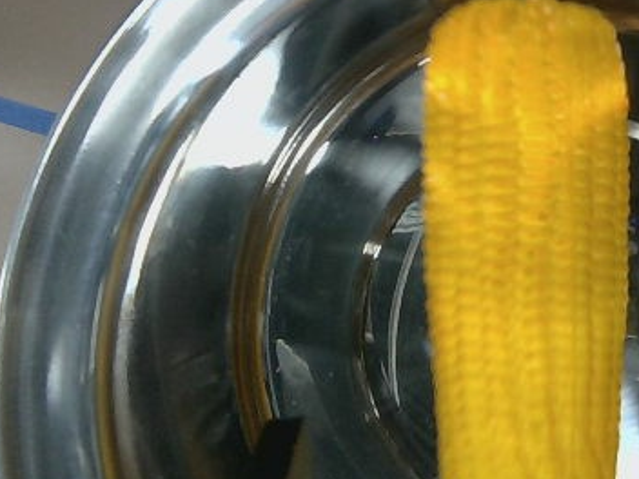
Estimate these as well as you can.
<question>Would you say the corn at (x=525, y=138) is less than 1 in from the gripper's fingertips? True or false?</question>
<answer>false</answer>
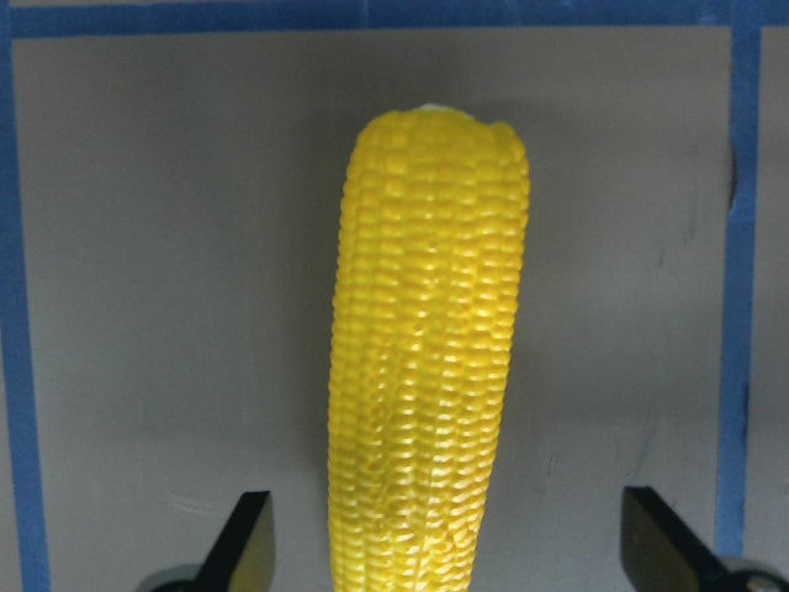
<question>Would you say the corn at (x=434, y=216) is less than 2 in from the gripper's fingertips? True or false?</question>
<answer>false</answer>
